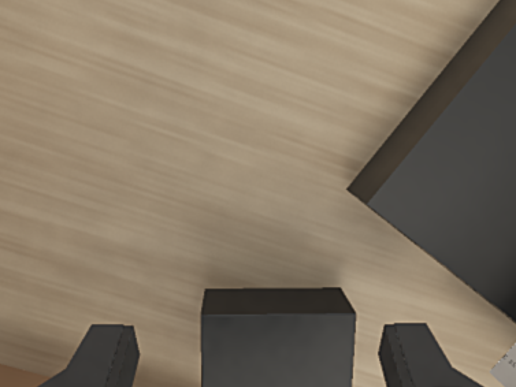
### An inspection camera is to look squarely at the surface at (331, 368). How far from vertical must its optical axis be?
around 0 deg

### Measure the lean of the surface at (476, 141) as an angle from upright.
around 90 deg

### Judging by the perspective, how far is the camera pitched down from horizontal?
around 80 deg

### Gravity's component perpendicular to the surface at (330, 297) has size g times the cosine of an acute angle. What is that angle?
around 90 deg

